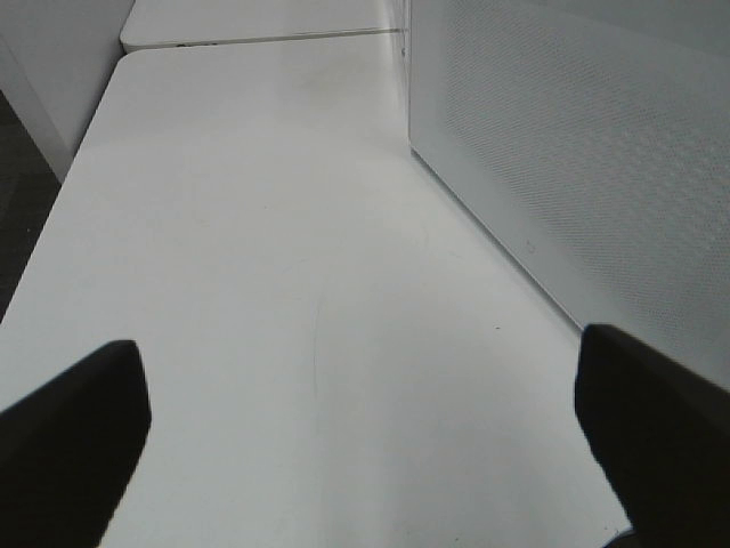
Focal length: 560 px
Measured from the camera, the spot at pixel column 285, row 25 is 702 mm away.
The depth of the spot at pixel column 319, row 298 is 427 mm.
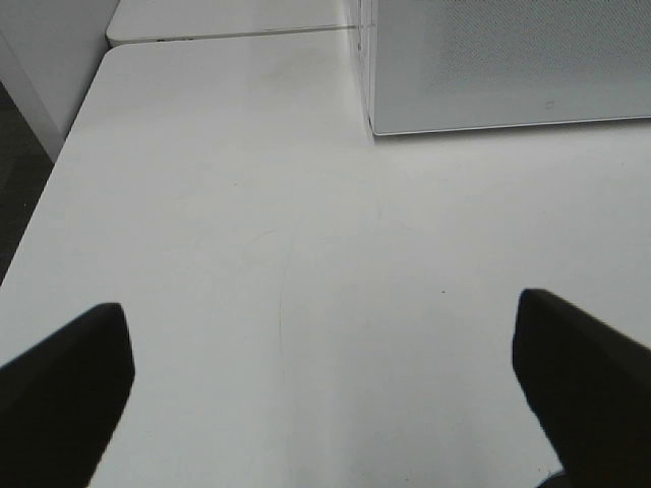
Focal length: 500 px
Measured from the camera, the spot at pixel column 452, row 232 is 440 mm away.
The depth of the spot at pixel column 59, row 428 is 92 mm.
